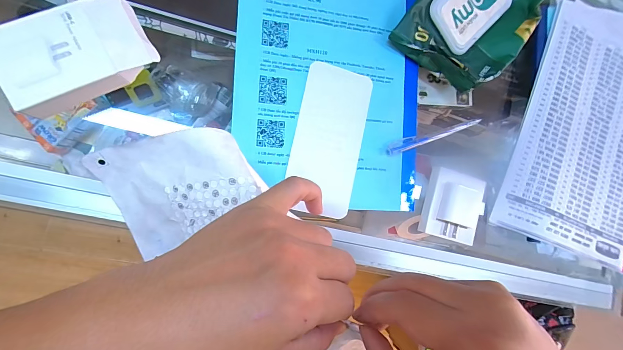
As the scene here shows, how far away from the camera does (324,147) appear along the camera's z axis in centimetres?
32.2

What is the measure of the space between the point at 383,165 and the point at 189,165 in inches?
8.11

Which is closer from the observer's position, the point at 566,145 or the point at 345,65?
the point at 345,65

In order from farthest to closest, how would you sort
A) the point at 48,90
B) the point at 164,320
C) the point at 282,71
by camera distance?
the point at 282,71, the point at 48,90, the point at 164,320

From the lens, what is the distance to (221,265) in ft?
0.53

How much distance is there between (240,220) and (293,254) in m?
0.04

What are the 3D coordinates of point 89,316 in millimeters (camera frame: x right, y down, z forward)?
(-113, 72, 153)

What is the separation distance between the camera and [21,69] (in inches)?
9.35

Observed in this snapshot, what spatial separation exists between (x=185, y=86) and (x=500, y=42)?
0.50 metres

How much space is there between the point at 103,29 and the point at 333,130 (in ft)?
0.73

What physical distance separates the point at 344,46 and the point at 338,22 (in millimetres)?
28

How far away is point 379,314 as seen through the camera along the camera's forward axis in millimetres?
193

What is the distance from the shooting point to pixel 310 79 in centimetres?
32.0

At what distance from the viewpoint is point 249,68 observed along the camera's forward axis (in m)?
0.30

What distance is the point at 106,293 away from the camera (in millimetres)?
161

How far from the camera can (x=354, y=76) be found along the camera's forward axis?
1.089ft

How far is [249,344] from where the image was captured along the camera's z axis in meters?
0.15

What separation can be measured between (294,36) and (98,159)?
8.62 inches

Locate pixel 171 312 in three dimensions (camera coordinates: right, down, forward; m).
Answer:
(-0.070, 0.069, 0.150)

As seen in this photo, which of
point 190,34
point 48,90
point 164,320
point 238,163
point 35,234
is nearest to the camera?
point 164,320

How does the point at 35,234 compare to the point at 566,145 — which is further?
the point at 35,234

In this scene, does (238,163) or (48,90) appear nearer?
(238,163)

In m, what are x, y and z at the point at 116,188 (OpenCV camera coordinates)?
(-0.158, 0.011, 0.242)
